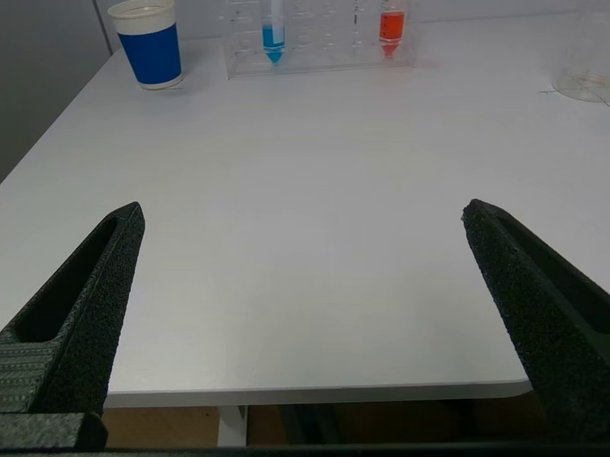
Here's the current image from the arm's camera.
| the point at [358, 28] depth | 24.5 in |
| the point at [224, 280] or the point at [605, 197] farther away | the point at [605, 197] |
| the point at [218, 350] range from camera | 9.2 in |
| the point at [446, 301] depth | 10.0 in |
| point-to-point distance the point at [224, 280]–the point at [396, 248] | 4.7 in |
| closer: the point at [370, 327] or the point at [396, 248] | the point at [370, 327] |
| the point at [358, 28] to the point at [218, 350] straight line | 21.7 in |
